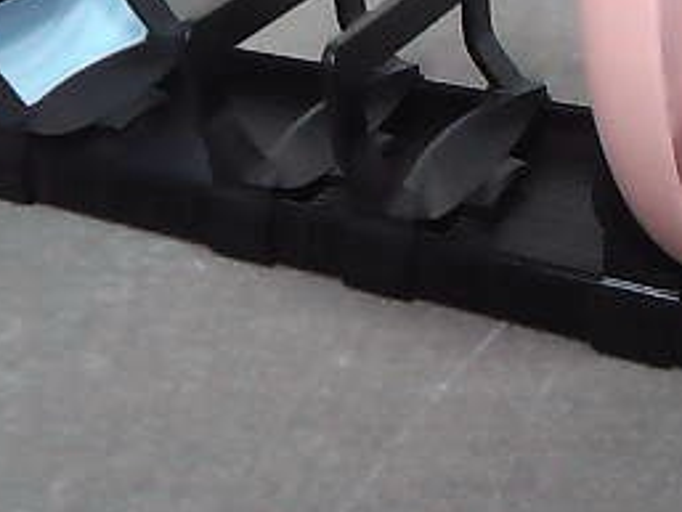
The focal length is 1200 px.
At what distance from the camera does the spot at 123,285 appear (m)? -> It's about 0.393 m away.
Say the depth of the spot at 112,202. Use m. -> Its depth is about 0.425 m.
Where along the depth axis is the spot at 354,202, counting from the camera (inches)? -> 14.6 in from the camera.
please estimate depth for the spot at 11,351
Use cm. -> 36.6 cm.
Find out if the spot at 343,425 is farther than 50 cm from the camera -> no
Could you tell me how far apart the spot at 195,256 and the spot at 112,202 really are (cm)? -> Roughly 4.1 cm in a straight line.
